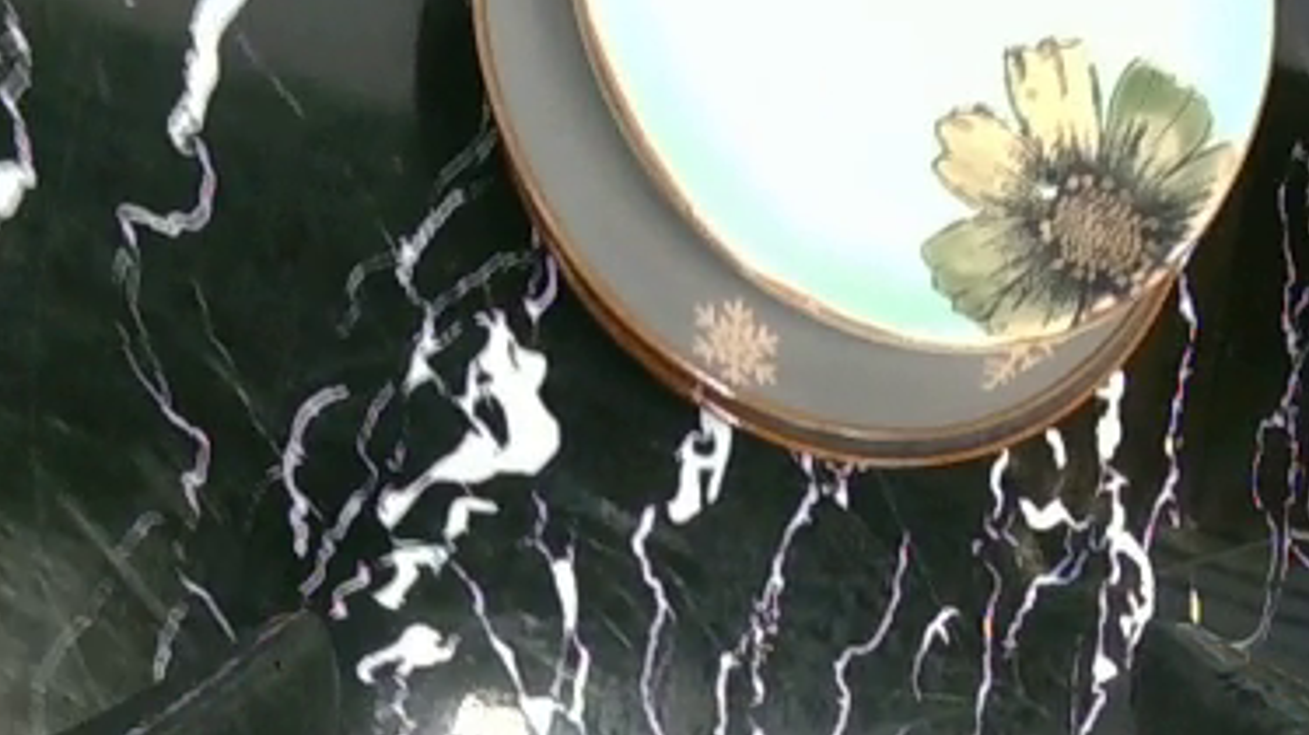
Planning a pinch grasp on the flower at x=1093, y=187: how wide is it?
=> 6.4 cm
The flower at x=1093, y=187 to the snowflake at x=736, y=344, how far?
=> 11.2 cm
